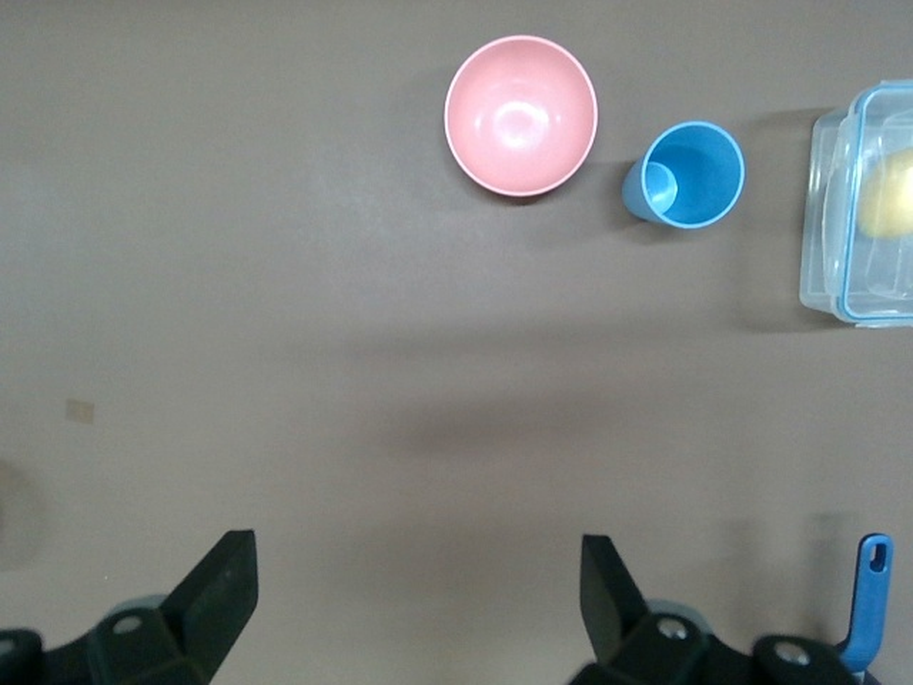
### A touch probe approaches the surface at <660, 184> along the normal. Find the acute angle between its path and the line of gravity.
Approximately 4°

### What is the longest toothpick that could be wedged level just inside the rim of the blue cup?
Approximately 7.8 centimetres

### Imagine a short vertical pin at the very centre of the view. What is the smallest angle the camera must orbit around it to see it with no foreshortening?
Approximately 81°

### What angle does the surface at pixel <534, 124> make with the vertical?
Approximately 78°

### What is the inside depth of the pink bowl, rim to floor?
Approximately 4.2 centimetres

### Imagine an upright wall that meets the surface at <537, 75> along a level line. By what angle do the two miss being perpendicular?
Approximately 45°

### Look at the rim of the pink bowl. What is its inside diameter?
Approximately 12.6 centimetres

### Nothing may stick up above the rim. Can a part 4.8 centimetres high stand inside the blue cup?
Yes

